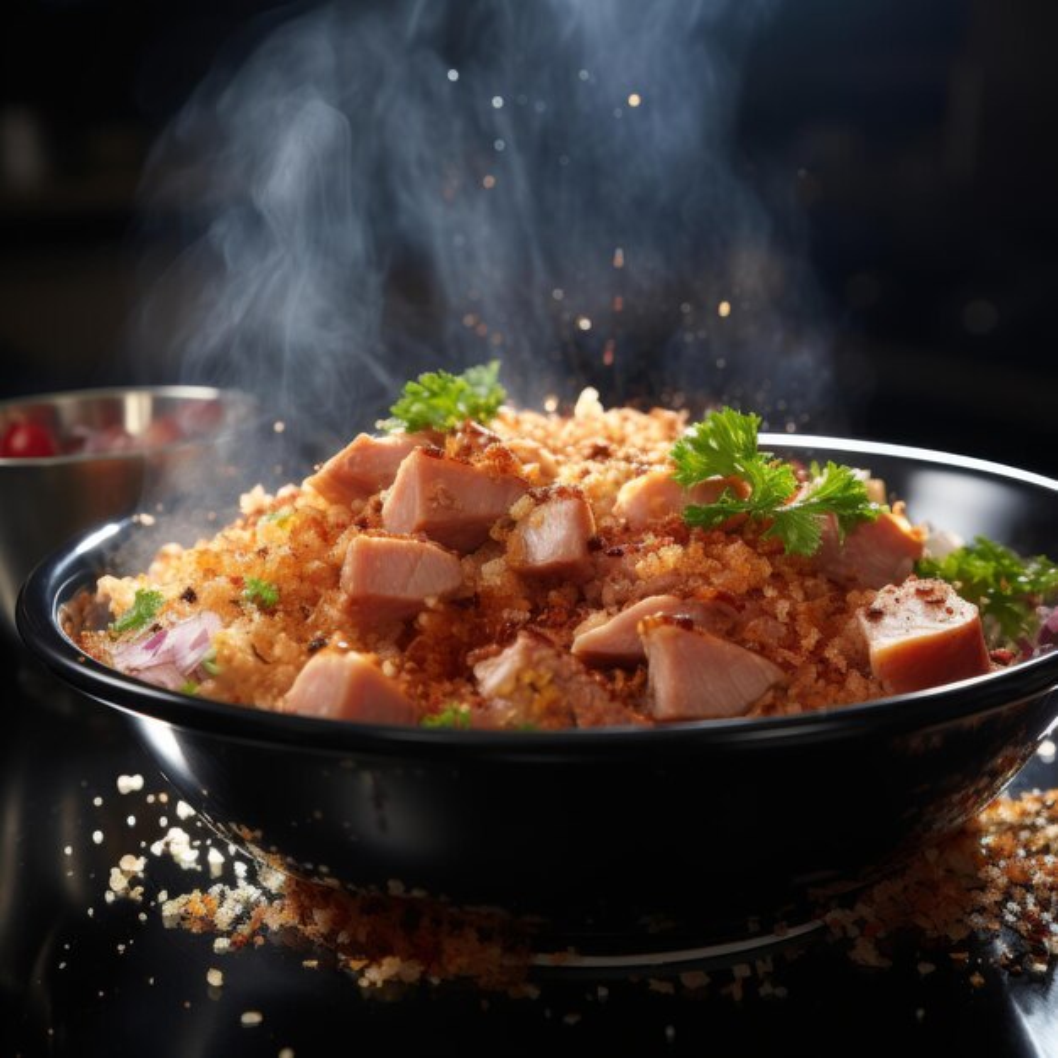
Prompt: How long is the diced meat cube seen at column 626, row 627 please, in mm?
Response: approx. 28 mm

